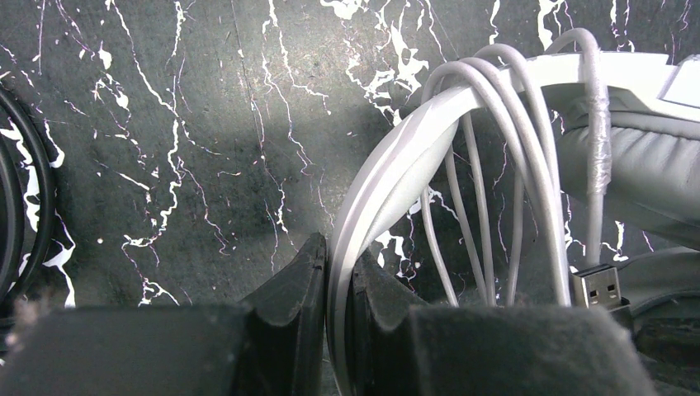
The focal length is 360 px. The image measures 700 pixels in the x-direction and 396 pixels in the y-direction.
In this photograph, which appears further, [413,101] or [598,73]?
[413,101]

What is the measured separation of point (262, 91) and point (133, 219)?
10.6cm

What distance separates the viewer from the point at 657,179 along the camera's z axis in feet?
0.349

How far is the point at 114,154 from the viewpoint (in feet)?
0.648

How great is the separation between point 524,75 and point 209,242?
188 millimetres

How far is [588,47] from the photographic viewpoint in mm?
109

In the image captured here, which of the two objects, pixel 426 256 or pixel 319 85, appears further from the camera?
pixel 426 256

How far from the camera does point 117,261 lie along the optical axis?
21.0cm

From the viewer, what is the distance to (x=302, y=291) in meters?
0.087

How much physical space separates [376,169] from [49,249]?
0.671ft

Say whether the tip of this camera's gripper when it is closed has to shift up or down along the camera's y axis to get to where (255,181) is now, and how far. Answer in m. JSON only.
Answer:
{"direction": "up", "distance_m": 0.030}

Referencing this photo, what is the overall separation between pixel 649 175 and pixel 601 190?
0.015 m

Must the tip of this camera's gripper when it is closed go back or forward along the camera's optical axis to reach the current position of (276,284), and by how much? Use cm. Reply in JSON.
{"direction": "back", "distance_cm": 5.7}

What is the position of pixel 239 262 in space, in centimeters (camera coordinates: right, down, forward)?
(-6.5, 3.9, 22.5)

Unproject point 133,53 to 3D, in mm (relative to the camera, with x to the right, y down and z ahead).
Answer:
(-112, -79, 188)

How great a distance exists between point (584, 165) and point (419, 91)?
4.98 inches

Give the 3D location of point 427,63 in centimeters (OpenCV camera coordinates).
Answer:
(5.2, -8.6, 22.0)

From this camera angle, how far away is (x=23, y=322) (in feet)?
0.681

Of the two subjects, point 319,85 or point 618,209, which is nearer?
point 618,209

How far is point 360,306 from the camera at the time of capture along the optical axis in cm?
8.1

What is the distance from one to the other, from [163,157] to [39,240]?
7.7 centimetres

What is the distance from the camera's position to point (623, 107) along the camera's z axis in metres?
0.115

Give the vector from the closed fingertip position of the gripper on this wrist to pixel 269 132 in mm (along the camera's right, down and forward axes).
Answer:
(-41, -59, 62)

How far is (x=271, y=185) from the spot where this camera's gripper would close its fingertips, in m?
0.085

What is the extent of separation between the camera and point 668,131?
0.106m
